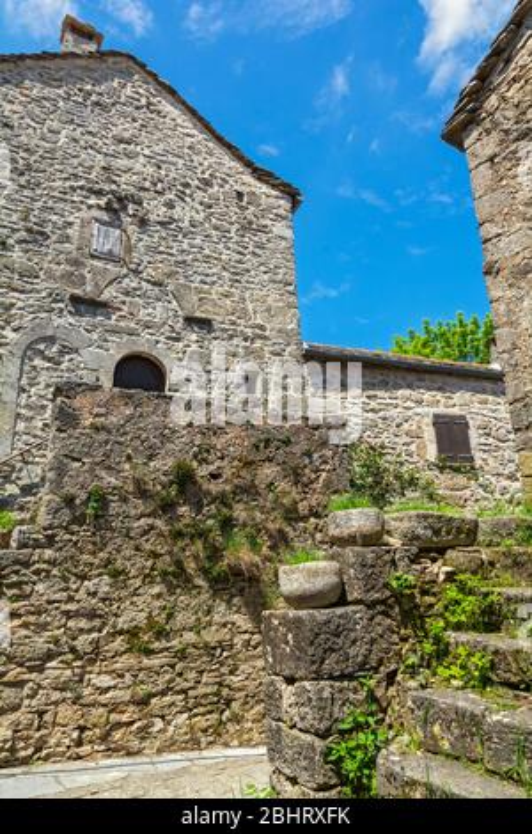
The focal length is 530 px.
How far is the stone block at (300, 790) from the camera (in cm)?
285.8
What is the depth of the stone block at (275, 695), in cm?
313.7
